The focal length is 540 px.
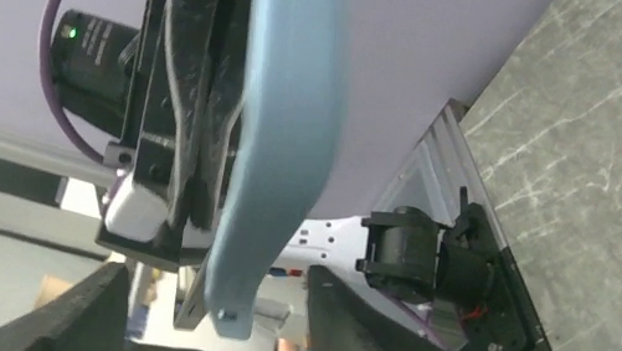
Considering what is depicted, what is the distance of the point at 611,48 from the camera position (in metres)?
0.572

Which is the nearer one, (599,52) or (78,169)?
(599,52)

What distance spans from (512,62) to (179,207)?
620 millimetres

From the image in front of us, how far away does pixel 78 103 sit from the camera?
1.016ft

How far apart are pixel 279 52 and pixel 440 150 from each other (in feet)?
2.452

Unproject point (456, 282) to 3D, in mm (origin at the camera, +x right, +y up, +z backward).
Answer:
(149, -112, -581)

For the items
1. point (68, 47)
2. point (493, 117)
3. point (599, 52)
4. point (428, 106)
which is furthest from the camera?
point (428, 106)

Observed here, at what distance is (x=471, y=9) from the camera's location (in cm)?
72.7

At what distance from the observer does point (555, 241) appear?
551mm

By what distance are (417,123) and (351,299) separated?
2.474ft

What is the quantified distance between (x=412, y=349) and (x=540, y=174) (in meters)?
0.560

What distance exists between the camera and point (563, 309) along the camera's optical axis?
1.689 ft

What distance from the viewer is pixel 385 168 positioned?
2.960 ft

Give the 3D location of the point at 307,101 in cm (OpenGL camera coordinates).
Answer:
(-0.1, 1.0, -7.5)

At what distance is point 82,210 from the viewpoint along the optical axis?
3.120m

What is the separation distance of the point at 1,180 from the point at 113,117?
751mm

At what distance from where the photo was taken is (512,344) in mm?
544

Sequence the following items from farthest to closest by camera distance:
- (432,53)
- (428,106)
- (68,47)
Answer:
(428,106) → (432,53) → (68,47)

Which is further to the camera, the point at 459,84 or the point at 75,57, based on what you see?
the point at 459,84

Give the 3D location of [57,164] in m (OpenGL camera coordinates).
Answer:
(-0.406, 0.019, -0.818)

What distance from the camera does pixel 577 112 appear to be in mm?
584

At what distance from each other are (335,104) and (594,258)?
500mm

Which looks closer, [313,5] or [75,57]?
[313,5]
